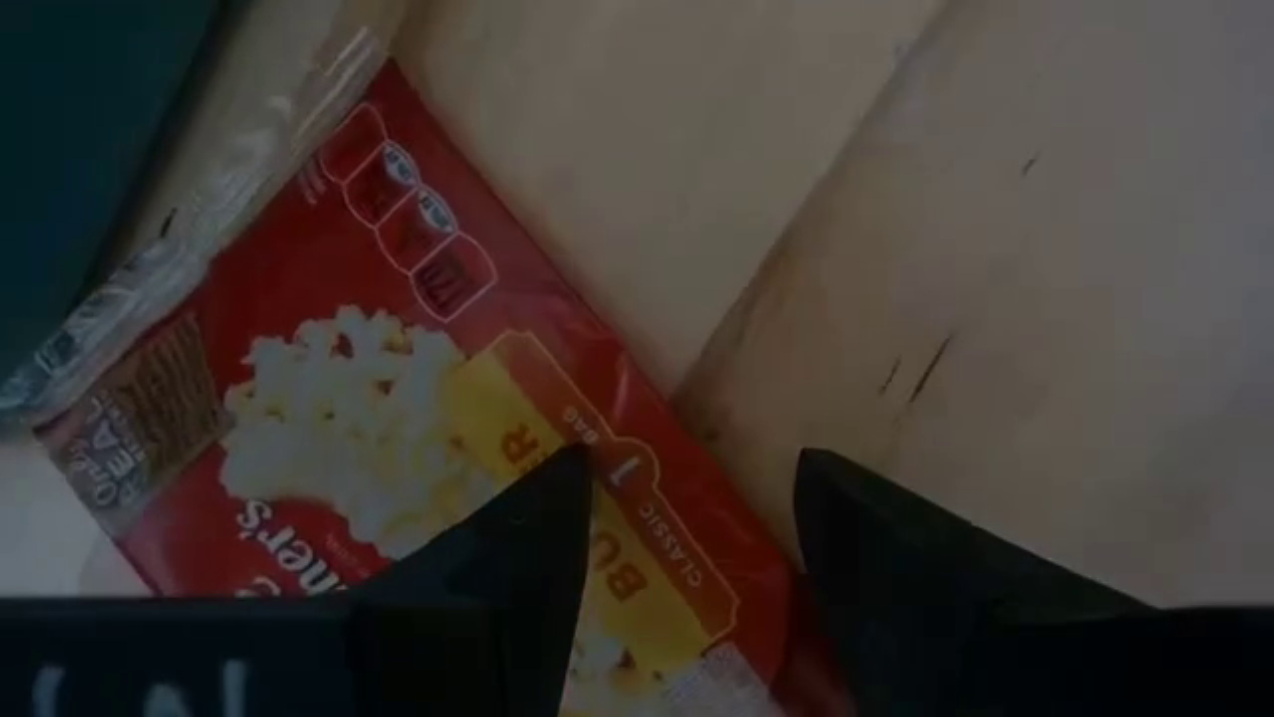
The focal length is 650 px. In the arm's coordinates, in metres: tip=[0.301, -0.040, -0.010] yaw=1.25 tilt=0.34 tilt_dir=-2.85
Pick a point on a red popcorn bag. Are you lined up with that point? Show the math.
Red popcorn bag: at (379, 431)
Going straight down, the gripper lands at: (701, 476)
Error right in the picture: about -0.059 m
Error up in the picture: about 0.006 m
Picture right, in the arm's axes = (cos(yaw), sin(yaw)) = (cos(1.25), sin(1.25)) = (0.315, 0.949)
Picture up, in the arm's axes = (-sin(yaw), cos(yaw)) = (-0.949, 0.315)
Move = error right * picture right + error up * picture up = -0.059 * (0.315, 0.949) + 0.006 * (-0.949, 0.315) = (-0.024, -0.054) m
Target = tip + move = (0.301, -0.040) + (-0.024, -0.054) = (0.277, -0.094) m
Distance to move = sqrt((-0.024)^2 + (-0.054)^2) = 0.059 m
Lined up (within 0.02 m)? 0.059 >= 0.02, so no
